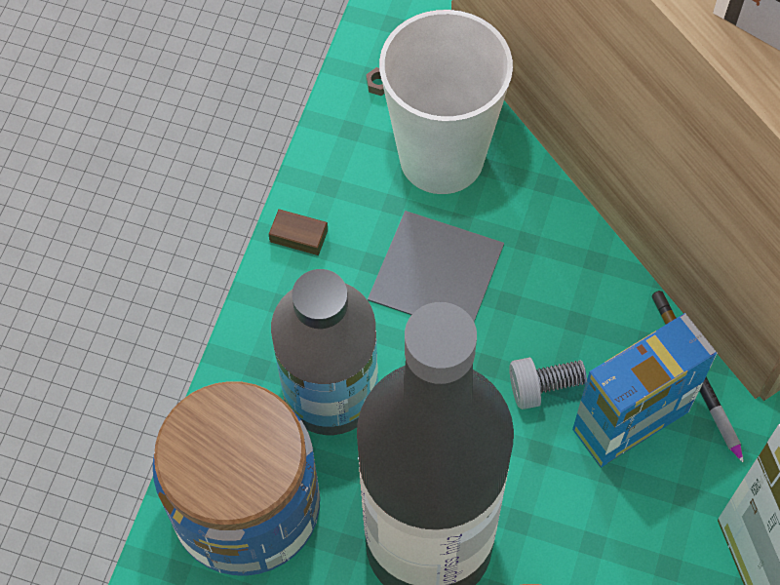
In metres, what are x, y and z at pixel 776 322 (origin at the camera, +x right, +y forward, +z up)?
(0.220, 0.844, -0.017)

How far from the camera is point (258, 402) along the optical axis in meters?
0.82

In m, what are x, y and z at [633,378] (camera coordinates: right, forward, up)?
(0.136, 0.829, -0.048)

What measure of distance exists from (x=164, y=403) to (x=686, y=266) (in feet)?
3.71

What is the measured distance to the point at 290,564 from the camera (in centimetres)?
88.1

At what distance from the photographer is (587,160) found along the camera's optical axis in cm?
95.3

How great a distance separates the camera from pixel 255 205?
6.725ft

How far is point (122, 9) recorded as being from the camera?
2.19 m

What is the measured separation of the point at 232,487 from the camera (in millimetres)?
799

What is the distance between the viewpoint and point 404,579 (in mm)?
831

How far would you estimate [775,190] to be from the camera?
2.518ft

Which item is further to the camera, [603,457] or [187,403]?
[603,457]

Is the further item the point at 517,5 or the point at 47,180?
the point at 47,180

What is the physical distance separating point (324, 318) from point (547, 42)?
0.794 feet

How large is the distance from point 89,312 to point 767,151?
1.37 meters

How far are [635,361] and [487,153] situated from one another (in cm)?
22.6

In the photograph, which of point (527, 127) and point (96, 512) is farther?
point (96, 512)

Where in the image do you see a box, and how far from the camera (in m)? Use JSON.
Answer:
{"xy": [643, 389], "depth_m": 0.826}

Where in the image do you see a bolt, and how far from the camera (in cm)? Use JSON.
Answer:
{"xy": [542, 379], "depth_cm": 90.8}
